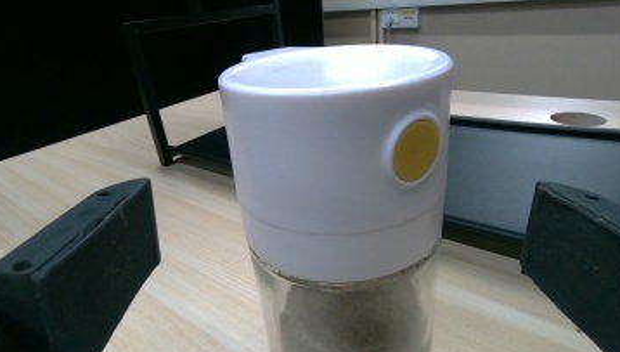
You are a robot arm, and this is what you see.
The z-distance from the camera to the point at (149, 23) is 36.0 cm.
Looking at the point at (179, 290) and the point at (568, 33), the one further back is the point at (568, 33).
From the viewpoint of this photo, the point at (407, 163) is 8.7 cm away.
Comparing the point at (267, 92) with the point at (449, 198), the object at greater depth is the point at (449, 198).
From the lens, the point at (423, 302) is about 11.4 cm away.
